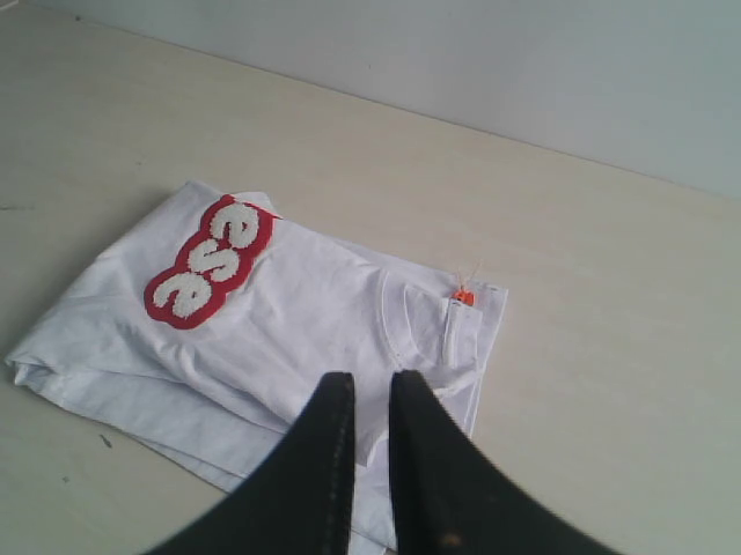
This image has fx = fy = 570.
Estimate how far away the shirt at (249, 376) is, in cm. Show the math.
True span ≈ 20.6 cm
Opposite edges: (199, 476), (321, 235)
Apparent span = √((321 − 199)² + (476 − 235)²) = 270 px
Distance = focal length × true span ÷ apparent span = 570 × 20.6 ÷ 270 = 43.5 cm
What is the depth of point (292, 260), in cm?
47.2
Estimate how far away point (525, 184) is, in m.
0.595
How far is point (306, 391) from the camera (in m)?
0.402
